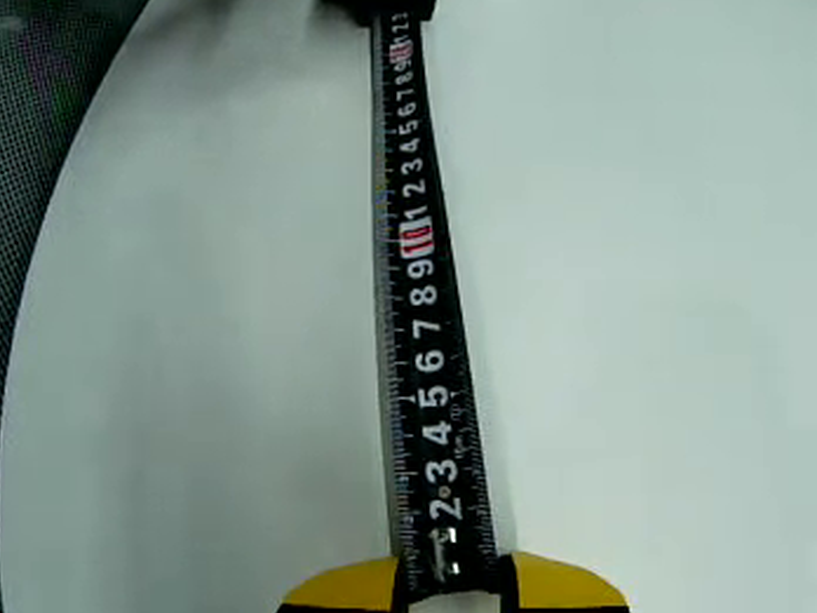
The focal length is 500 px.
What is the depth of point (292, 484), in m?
0.134
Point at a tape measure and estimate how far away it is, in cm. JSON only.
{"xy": [442, 515], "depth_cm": 11.2}
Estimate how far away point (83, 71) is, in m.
0.225
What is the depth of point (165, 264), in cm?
16.3
